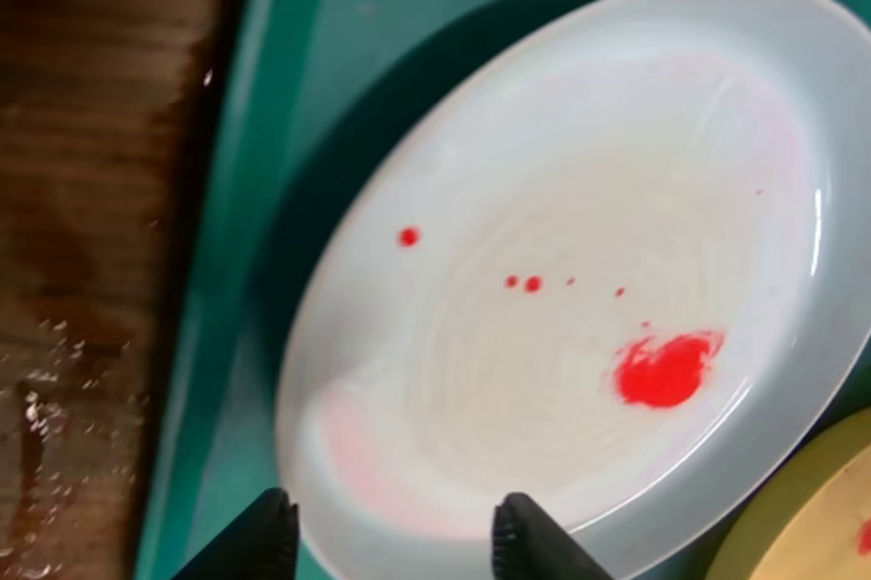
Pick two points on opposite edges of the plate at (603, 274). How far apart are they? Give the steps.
True size ≈ 17.8 cm
Edge pixels: (325, 566), (863, 28)
Size in pixels = sqrt((863 - 325)^2 + (566 - 28)^2) = 761 px
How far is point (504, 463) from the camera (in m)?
0.183
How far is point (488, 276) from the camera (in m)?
0.146
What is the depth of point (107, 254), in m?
0.118
